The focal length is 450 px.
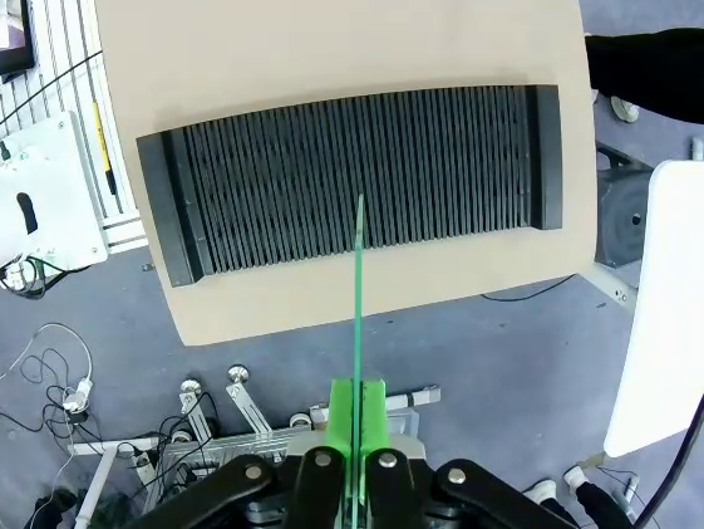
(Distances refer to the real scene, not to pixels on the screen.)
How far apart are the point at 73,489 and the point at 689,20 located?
11.828ft

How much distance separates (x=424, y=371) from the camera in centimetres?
169.9

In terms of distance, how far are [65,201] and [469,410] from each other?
1.683m

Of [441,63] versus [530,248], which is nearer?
[441,63]

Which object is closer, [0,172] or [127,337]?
[0,172]

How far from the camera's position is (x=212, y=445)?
153.8 cm

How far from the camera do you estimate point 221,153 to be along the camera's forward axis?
0.479 m

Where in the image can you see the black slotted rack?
(362,185)

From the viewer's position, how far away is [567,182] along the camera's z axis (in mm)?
552

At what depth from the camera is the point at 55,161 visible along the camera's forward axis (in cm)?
57.8

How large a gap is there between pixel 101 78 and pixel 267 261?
15.34 inches

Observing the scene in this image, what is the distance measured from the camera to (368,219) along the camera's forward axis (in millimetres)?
523

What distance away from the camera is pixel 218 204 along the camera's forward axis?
0.498 metres

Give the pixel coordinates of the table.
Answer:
(324, 34)

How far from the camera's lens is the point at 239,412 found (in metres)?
1.685

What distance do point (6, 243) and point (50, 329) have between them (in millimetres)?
1368

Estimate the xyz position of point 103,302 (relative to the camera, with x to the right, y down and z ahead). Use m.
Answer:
(-0.929, 0.133, 1.499)

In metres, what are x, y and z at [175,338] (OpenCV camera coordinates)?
(-0.658, 0.271, 1.566)

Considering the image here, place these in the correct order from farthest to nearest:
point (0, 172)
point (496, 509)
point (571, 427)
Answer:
point (571, 427)
point (0, 172)
point (496, 509)
